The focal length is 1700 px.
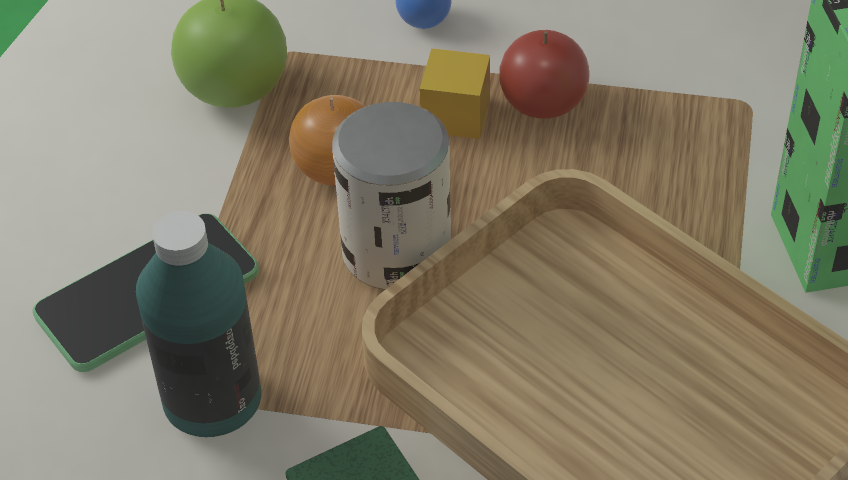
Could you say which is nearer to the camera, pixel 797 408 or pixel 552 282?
pixel 797 408

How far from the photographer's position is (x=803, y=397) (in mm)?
1061

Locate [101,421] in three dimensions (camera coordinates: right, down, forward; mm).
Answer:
(-203, 114, 1066)

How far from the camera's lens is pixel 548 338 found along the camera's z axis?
1097mm

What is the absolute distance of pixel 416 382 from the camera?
3.403 ft

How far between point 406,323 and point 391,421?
3.01 inches

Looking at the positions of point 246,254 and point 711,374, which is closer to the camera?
point 711,374

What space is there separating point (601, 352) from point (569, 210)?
125 mm

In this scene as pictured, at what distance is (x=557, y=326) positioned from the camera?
1104 millimetres

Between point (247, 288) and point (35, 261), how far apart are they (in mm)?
149

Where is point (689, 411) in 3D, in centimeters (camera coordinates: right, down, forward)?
(16.5, 10.7, 105.6)

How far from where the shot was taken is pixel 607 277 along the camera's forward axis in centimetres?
113.0

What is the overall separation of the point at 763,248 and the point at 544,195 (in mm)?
152

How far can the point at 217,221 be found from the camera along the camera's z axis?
1166 mm

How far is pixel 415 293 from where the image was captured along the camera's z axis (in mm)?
1102

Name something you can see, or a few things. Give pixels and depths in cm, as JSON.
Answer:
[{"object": "cube", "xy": [457, 90], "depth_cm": 119.6}, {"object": "can", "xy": [391, 190], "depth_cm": 105.4}]

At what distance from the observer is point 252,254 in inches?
45.51
